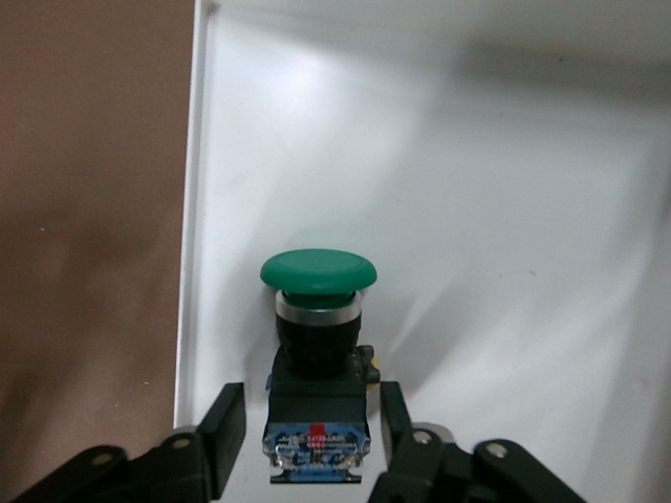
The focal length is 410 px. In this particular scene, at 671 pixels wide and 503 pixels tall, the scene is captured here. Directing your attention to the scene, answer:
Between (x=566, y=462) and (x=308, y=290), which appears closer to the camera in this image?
(x=308, y=290)

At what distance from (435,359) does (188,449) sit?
0.325 ft

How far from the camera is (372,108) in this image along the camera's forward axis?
14.6 centimetres

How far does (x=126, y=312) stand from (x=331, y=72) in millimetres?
181

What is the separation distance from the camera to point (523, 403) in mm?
171

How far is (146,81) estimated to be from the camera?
0.698ft

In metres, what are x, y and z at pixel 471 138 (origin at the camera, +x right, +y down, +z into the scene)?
(0.049, -0.042, 0.149)

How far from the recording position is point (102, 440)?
25.4cm

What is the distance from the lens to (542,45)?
142mm

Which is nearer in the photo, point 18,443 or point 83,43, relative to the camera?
point 83,43

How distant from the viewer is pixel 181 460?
0.348 feet

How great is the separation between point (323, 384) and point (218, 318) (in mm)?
51

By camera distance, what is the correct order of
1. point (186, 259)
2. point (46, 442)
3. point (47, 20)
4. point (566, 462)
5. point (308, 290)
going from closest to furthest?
point (308, 290)
point (186, 259)
point (566, 462)
point (47, 20)
point (46, 442)

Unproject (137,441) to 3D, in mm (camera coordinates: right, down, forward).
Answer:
(-127, 119, 254)

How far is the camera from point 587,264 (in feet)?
0.522

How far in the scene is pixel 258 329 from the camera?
16.1cm

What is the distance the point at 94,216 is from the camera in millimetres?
224

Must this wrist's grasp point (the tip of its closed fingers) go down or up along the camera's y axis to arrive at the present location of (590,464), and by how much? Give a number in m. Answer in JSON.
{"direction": "down", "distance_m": 0.033}

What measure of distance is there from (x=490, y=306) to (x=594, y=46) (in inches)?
3.95

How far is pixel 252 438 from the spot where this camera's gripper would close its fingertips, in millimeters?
32

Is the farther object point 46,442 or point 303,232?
point 46,442

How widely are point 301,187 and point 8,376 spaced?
0.229 m

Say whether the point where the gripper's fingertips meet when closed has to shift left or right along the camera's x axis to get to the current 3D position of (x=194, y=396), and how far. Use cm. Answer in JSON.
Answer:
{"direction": "left", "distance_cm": 4.8}

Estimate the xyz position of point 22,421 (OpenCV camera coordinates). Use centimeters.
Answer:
(-19.7, 10.5, 25.1)

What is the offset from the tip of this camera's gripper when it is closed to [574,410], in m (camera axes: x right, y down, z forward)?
(0.111, 0.007, 0.008)

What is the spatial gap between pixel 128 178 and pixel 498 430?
22.4 centimetres

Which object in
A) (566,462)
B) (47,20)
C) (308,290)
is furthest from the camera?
(47,20)
